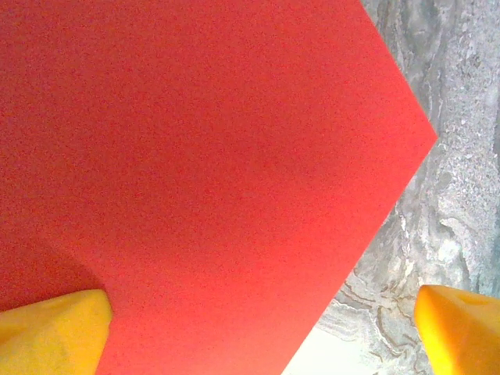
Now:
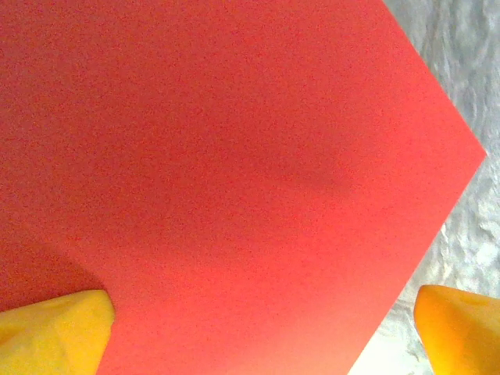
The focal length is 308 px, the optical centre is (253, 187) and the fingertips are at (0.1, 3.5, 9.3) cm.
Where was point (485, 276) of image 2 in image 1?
[447, 273]
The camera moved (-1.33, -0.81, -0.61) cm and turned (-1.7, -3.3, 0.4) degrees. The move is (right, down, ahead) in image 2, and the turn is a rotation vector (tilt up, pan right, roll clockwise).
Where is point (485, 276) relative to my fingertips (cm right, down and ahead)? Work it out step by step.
In image 1: (447, 273)
Lens distortion: small, but the shift is too small to rely on once the turn is undone
Estimated depth ≈ 19.4 cm
Right of the camera ≈ 14.8 cm
Down from the camera ≈ 5.6 cm
From the fingertips = (right, down, depth) - fingertips = (14.8, 5.6, 19.4) - (0.1, 3.5, 9.3) = (14.7, 2.1, 10.1) cm
Between the fingers? no
